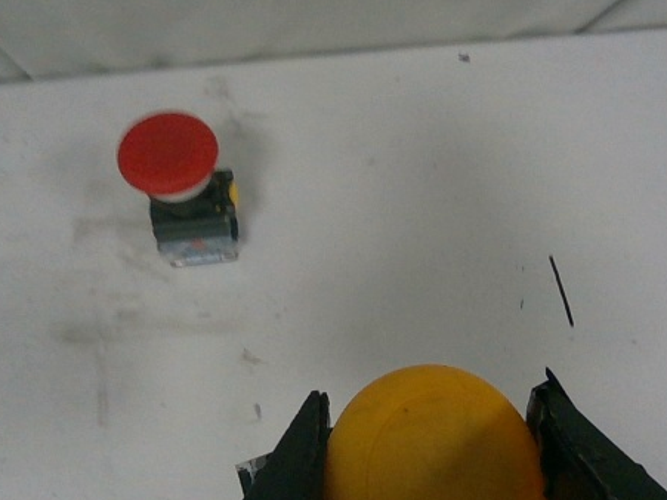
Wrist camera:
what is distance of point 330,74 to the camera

From the viewpoint of this photo, point 330,74 is 338mm away.

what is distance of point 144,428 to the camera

From the viewpoint of this photo, point 144,428 is 254mm away.

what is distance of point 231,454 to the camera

From the viewpoint of this photo, point 231,454 is 249mm away.

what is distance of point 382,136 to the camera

From the viewpoint of this photo, point 382,136 is 322mm away.

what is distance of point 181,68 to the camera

From the viewpoint of this photo, point 181,68 is 333mm away.

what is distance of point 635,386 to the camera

From the viewpoint of this photo, point 635,386 is 267mm away.

